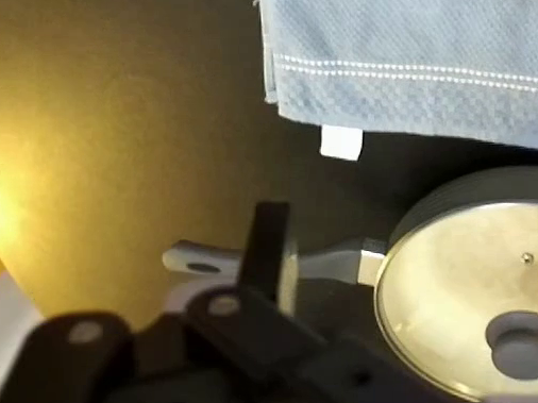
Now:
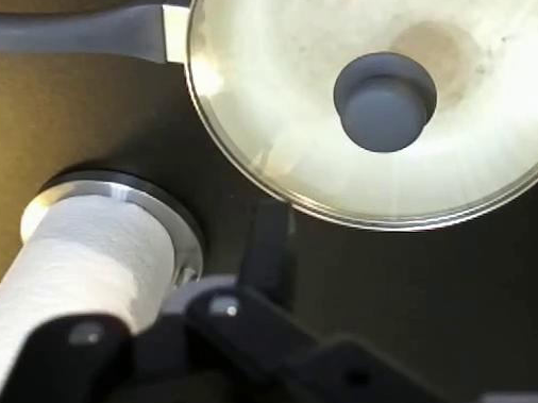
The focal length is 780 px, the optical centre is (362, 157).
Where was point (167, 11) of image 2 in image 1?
[364, 254]
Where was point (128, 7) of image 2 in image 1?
[335, 250]
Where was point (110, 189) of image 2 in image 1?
hidden
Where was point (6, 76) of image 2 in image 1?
hidden
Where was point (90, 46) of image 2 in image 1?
[305, 275]
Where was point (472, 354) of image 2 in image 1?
out of view
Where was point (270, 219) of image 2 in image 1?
on the gripper
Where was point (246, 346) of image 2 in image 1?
on the gripper
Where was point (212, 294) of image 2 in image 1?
on the gripper
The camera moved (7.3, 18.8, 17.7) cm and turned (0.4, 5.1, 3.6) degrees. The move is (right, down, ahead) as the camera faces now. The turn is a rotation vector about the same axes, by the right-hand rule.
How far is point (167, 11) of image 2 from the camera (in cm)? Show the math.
Match in image 1: (364, 254)
Lens distortion: small
Corrected for the turn = (364, 254) rotated by (-0.4, -5.1, -3.6) degrees = (301, 262)
Parallax in y = 262 - 11 = 251 px
Pixels from centre = 262 - 157 = 105 px
Depth = (focal length · move down - pixels from centre · move ahead) / parallax = (780 · 18.8 - 105 · 17.7) / 251 = (14664 - 1858.5) / 251 = 12805.5 / 251 = 51.0 cm
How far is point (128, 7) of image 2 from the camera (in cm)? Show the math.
Match in image 1: (335, 250)
Lens distortion: small
Corrected for the turn = (335, 250) rotated by (-0.4, -5.1, -3.6) degrees = (271, 260)
Parallax in y = 260 - 7 = 253 px
Pixels from centre = 260 - 157 = 103 px
Depth = (focal length · move down - pixels from centre · move ahead) / parallax = (780 · 18.8 - 103 · 17.7) / 253 = (14664 - 1823.1) / 253 = 12840.9 / 253 = 50.8 cm
